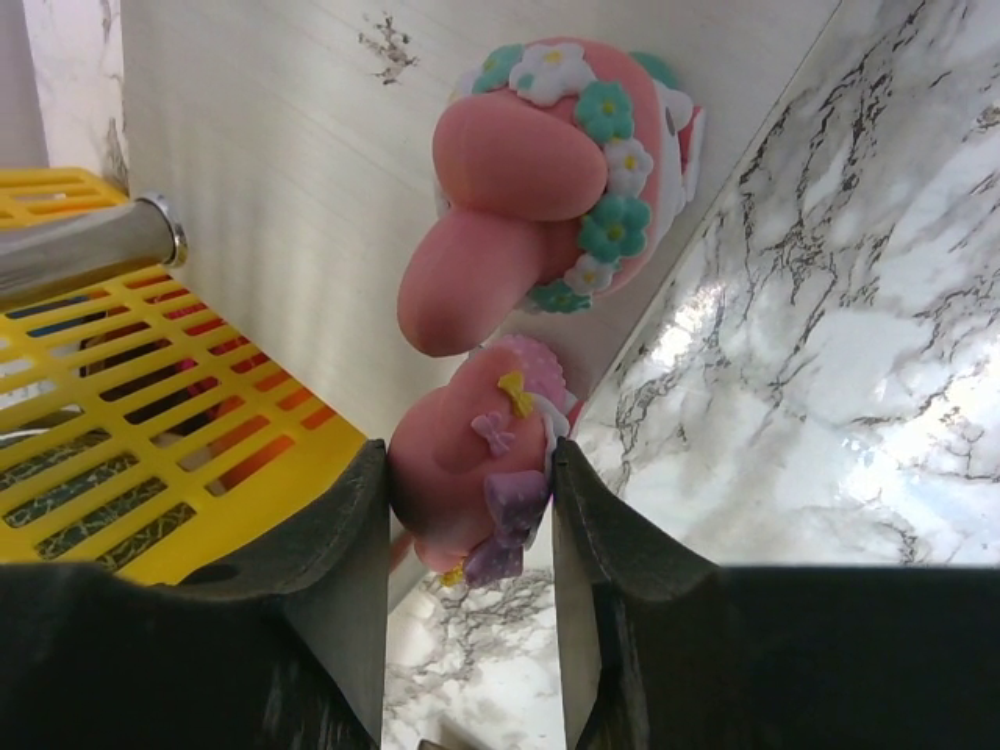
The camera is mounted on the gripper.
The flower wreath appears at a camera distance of 88 mm.
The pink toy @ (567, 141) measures 38 mm across.
